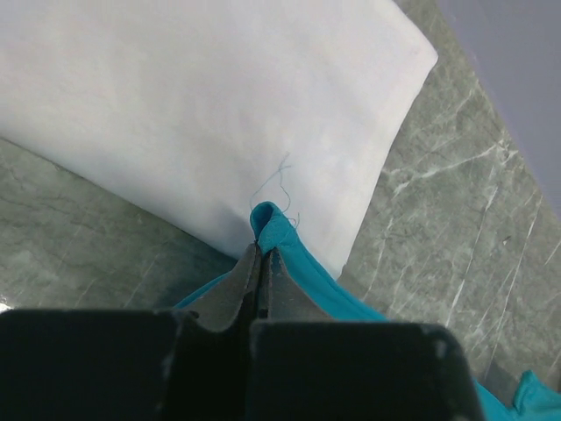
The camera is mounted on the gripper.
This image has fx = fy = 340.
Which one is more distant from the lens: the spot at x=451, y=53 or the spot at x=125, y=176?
That's the spot at x=451, y=53.

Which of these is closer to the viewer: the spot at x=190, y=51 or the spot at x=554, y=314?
The spot at x=190, y=51, it seems.

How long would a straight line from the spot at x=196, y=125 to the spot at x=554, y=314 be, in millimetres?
~546 mm

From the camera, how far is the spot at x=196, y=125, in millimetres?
Somewhere near 184 mm.

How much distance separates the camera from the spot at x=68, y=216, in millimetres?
The camera is 177 mm from the spot at x=68, y=216.

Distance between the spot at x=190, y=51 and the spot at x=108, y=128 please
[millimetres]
Just about 59 mm.

